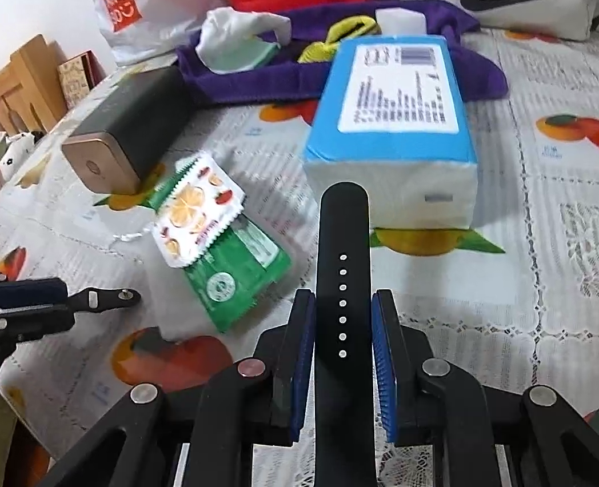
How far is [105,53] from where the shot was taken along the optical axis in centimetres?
74.8

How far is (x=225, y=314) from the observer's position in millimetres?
182

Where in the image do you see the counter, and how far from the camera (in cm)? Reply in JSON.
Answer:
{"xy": [593, 232], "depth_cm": 16.0}

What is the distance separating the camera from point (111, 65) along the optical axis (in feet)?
2.552

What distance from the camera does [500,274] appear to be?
0.166m

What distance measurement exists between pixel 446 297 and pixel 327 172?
8.9 cm

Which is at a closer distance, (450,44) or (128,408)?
(128,408)

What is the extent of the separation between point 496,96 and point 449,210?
166 millimetres

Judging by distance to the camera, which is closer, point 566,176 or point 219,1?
point 566,176

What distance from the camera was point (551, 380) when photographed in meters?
0.126

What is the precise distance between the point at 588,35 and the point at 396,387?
21.88 inches

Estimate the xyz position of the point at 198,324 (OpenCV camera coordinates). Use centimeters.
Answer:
(-5.6, 4.5, 18.5)

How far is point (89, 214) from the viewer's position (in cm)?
28.5

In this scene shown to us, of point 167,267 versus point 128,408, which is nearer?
point 128,408

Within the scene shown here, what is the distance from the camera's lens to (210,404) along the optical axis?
70 millimetres

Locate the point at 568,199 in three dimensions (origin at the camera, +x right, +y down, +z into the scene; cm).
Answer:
(17.4, -2.5, 17.9)

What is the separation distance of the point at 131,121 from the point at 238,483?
11.30 inches

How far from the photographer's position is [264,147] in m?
0.282
